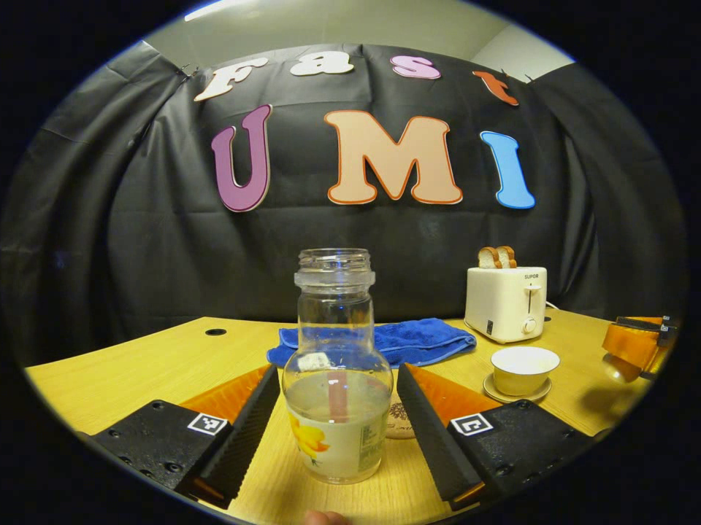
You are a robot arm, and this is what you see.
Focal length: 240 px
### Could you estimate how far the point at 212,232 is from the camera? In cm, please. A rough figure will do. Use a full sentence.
Relative to the camera, the point at 212,232 sits at a depth of 55 cm.

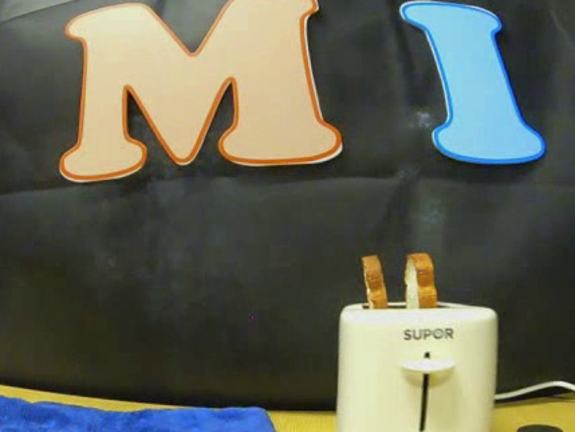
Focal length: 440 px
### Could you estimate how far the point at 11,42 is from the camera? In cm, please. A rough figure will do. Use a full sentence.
Relative to the camera, the point at 11,42 sits at a depth of 60 cm.

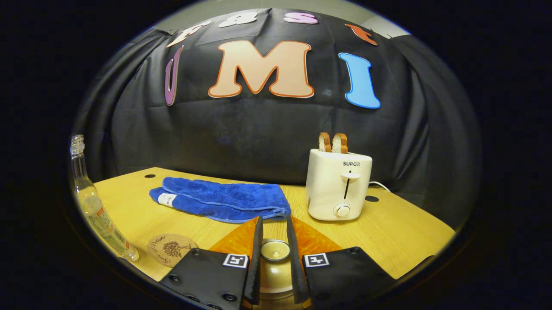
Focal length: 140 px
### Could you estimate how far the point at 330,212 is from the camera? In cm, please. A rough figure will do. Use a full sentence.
Relative to the camera, the point at 330,212 sits at a depth of 26 cm.

